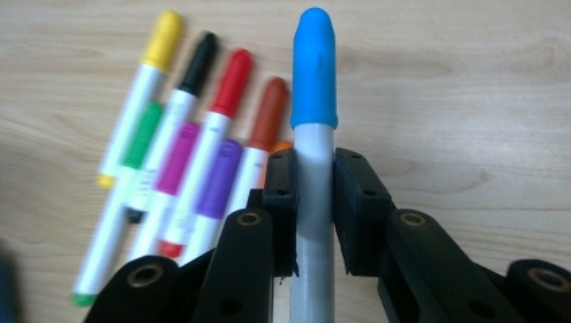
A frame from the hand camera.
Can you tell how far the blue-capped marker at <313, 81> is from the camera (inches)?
about 4.1 inches
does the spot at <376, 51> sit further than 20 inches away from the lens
no
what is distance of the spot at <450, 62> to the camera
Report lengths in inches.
about 6.5 inches
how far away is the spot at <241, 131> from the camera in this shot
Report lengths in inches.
about 7.4 inches
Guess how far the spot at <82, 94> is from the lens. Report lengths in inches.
about 9.2 inches
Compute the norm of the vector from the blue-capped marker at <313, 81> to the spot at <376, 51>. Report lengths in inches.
about 3.7 inches
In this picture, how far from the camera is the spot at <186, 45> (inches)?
about 8.6 inches
